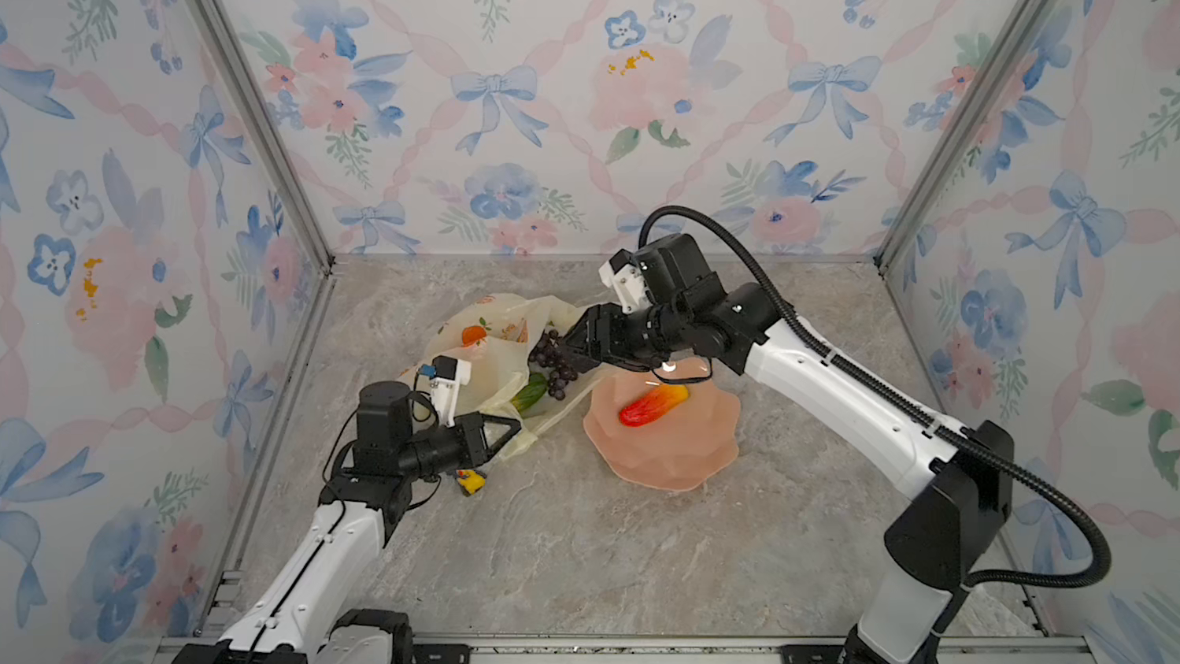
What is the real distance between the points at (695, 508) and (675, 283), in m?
0.443
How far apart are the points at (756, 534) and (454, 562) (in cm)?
44.8
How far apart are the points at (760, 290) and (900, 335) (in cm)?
72.5
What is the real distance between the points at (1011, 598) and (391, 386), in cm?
90.0
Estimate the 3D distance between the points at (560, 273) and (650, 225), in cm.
54.1
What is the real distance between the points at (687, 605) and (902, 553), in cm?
38.3
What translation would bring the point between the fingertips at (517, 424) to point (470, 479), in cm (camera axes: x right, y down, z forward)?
-8.1, 10.1, 9.2
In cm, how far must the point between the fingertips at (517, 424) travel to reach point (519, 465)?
16.1
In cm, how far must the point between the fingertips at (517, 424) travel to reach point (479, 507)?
18.2
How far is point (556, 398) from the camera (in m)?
1.016
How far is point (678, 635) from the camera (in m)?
0.797
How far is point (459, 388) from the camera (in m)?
0.761
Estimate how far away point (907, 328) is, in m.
1.202
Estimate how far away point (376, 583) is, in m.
0.834
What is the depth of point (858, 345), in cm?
111.5
